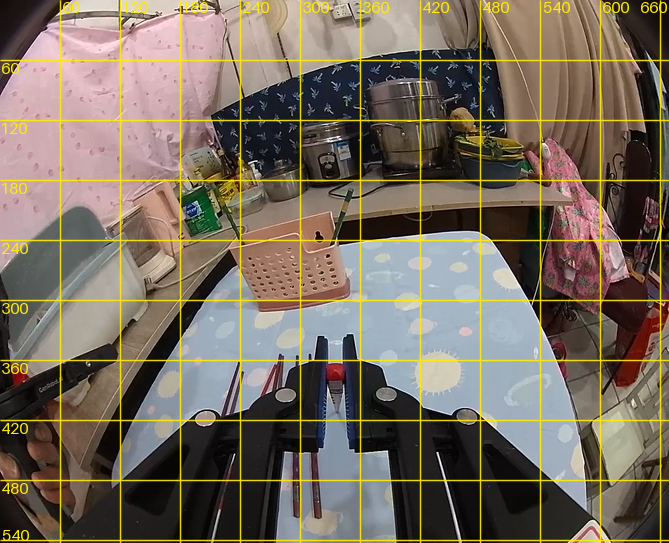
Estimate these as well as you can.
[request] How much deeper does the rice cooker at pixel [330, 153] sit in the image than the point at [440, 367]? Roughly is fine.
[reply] The gap is 59cm.
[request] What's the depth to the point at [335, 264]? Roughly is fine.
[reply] The point at [335, 264] sits about 44cm away.
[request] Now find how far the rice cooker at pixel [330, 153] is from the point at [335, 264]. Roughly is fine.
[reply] It's about 64cm.
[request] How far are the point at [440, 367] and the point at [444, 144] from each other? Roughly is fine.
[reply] Best guess: 79cm.
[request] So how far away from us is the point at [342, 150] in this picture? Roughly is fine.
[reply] Approximately 90cm.
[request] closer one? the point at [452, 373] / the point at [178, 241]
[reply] The point at [452, 373] is closer.
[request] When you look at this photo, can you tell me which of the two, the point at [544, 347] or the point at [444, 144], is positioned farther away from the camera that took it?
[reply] Looks like the point at [444, 144].
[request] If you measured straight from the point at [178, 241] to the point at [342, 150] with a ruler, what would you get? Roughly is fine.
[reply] That's roughly 69cm.
